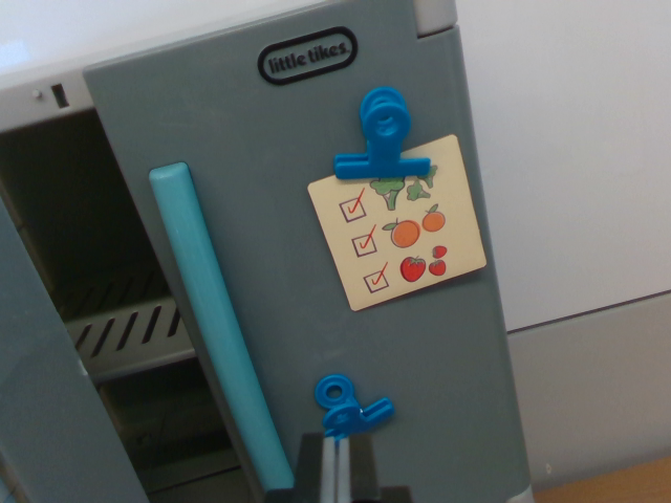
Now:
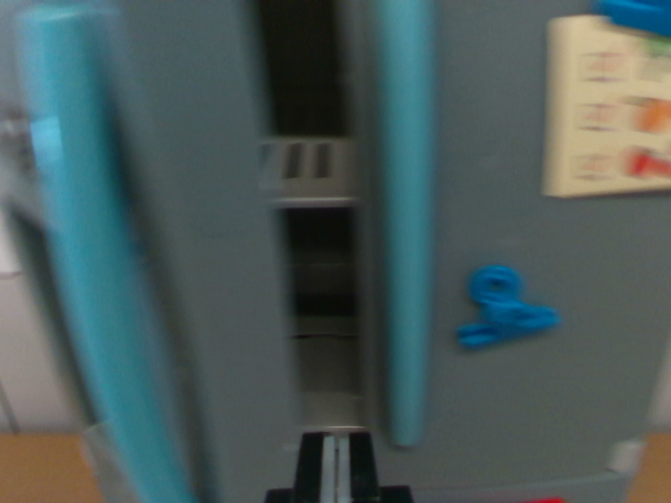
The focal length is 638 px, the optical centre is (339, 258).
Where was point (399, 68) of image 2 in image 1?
[187, 245]
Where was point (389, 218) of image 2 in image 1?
[217, 359]
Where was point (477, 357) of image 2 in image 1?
hidden
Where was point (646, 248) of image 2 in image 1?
[450, 332]
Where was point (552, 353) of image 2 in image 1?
[410, 435]
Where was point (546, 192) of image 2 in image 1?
[353, 308]
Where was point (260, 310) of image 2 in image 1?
[109, 465]
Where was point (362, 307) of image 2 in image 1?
[229, 434]
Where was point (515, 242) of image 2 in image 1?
[340, 351]
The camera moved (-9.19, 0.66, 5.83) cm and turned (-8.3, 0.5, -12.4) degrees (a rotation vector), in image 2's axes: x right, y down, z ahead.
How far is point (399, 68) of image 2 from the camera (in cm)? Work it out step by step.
In image 1: (187, 245)
Lens distortion: small
Corrected for the turn = (187, 245) rotated by (8.3, -0.5, 12.4) degrees = (195, 118)
Disparity in x = 195 - 399 = -204 px
Pixels from centre = 195 - 339 = -144 px
Depth = (focal length * move right - pixels from centre * move ahead) / disparity = (638 * (-9.19) - (-144) * 5.83) / (-204) = (-5863.22 - (-839.52)) / (-204) = -5023.7 / (-204) = 24.6 cm
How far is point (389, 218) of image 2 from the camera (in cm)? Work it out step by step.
In image 1: (217, 359)
Lens distortion: small
Corrected for the turn = (217, 359) rotated by (8.3, -0.5, 12.4) degrees = (204, 238)
Disparity in x = 204 - 389 = -185 px
Pixels from centre = 204 - 339 = -135 px
Depth = (focal length * move right - pixels from centre * move ahead) / disparity = (638 * (-9.19) - (-135) * 5.83) / (-185) = (-5863.22 - (-787.05)) / (-185) = -5076.17 / (-185) = 27.4 cm
